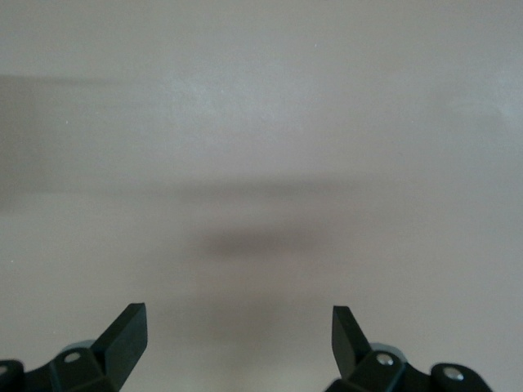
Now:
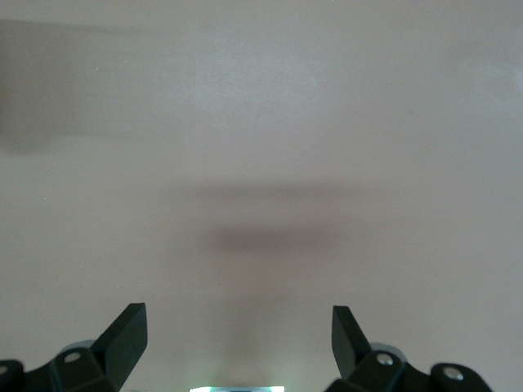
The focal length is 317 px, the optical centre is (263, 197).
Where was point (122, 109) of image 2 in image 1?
[96, 163]
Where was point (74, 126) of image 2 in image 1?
[44, 184]
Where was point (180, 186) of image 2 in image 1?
[162, 242]
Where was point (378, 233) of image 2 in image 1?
[374, 279]
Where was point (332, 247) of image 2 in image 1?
[326, 297]
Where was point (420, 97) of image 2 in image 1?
[409, 140]
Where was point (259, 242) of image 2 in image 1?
[249, 296]
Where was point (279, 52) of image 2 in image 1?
[263, 99]
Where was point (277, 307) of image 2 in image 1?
[271, 362]
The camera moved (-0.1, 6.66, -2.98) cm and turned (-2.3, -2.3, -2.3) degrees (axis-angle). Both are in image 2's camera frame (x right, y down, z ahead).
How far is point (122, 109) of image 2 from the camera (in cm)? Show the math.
Same point in image 1: (96, 163)
Lens distortion: small
Corrected for the turn = (96, 163) rotated by (2.3, 2.3, 2.3) degrees = (113, 145)
Parallax in y = 145 − 109 = 36 px
Pixels from centre = 145 − 197 = -52 px
Depth = (focal length × move down − pixels from centre × move ahead) / parallax = (317 × 6.66 − (-52) × (-2.98)) / 36 = (2111.22 − 154.96) / 36 = 1956.26 / 36 = 54.3 cm
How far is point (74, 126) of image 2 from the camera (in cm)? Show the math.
Same point in image 1: (44, 184)
Lens distortion: small
Corrected for the turn = (44, 184) rotated by (2.3, 2.3, 2.3) degrees = (63, 163)
Parallax in y = 163 − 126 = 37 px
Pixels from centre = 163 − 197 = -34 px
Depth = (focal length × move down − pixels from centre × move ahead) / parallax = (317 × 6.66 − (-34) × (-2.98)) / 37 = (2111.22 − 101.32) / 37 = 2009.9 / 37 = 54.3 cm
